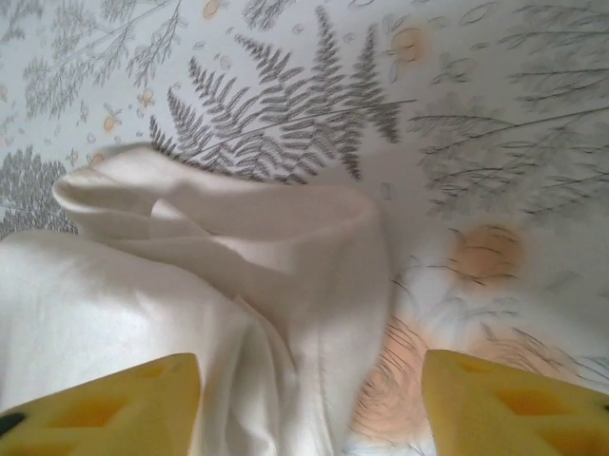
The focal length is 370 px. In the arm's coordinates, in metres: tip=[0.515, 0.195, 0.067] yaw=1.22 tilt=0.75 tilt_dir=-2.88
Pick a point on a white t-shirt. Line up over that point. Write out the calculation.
White t-shirt: at (238, 266)
Where the gripper would land: (355, 350)
Offset right in the picture ≈ -0.040 m
Offset up in the picture ≈ 0.028 m
Picture right, in the arm's axes = (cos(yaw), sin(yaw)) = (cos(1.22), sin(1.22)) = (0.344, 0.939)
Picture up, in the arm's axes = (-sin(yaw), cos(yaw)) = (-0.939, 0.344)
Move = offset right × picture right + offset up × picture up = -0.040 × (0.344, 0.939) + 0.028 × (-0.939, 0.344) = (-0.040, -0.028) m
Goal = tip + move = (0.515, 0.195) + (-0.040, -0.028) = (0.475, 0.167) m
Distance to move = √((-0.040)² + (-0.028)²) = 0.049 m
Lined up already (within 0.02 m)? 0.049 ≥ 0.02, so no
